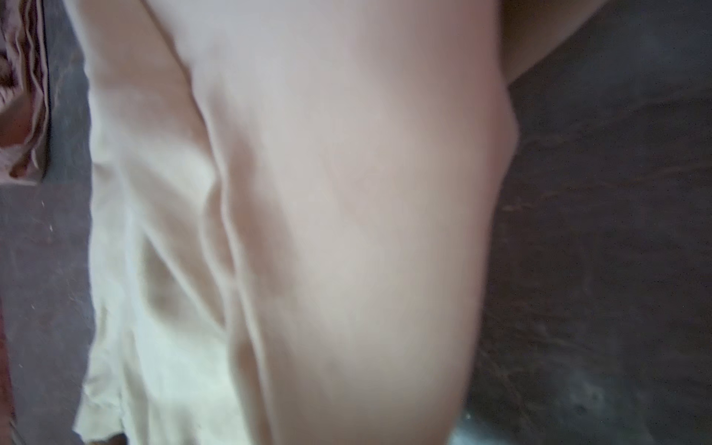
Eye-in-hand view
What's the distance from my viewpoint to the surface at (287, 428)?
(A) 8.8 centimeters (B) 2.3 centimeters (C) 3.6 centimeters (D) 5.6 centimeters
A
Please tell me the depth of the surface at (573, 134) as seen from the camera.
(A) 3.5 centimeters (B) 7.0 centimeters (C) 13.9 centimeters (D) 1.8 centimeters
B
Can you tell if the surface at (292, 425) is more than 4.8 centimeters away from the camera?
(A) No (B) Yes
B
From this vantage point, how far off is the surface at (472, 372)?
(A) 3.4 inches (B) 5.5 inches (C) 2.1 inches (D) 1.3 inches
A
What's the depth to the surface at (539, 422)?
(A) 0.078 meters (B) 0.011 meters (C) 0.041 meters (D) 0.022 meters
A
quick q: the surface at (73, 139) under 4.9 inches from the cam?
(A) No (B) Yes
A
